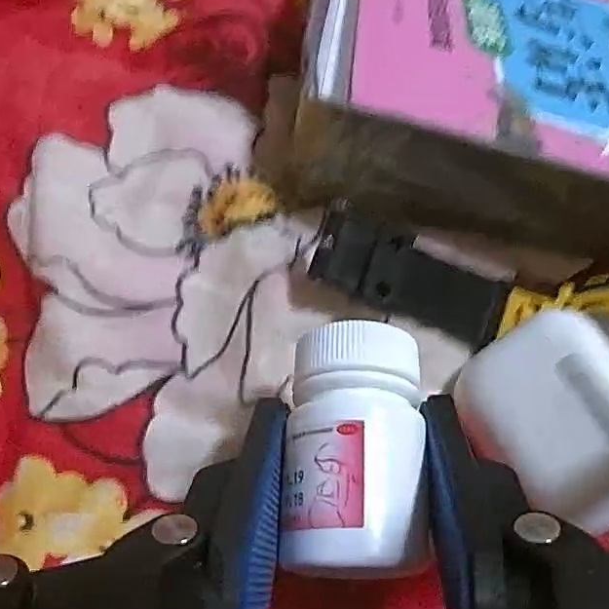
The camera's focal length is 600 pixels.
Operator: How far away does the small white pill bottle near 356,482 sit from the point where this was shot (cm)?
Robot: 9.6 cm.
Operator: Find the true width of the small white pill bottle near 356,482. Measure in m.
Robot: 0.025 m.
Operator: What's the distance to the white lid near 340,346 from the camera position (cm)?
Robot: 11.0 cm.
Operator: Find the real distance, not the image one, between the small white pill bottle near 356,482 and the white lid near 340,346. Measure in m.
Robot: 0.026 m.
